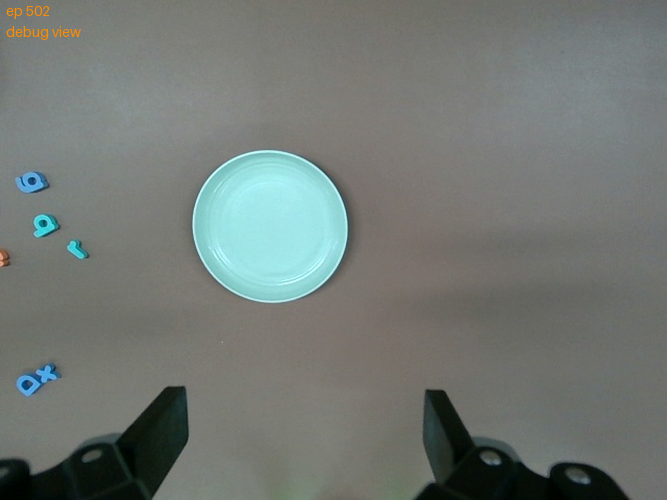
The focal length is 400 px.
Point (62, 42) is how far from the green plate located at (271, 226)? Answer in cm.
Around 33.9 cm.
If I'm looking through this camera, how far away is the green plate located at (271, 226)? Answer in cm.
Around 53.5 cm.
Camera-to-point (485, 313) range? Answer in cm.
Around 56.6 cm.
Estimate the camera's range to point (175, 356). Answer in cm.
Around 58.8 cm.
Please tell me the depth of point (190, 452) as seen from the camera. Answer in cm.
Around 62.6 cm.
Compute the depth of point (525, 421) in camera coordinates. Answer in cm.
Around 60.5 cm.
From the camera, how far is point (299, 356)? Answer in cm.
Around 58.5 cm.
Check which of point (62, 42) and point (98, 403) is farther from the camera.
Point (98, 403).
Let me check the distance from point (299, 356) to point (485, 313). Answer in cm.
Around 27.1 cm.
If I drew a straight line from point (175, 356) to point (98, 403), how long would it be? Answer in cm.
Around 15.0 cm.
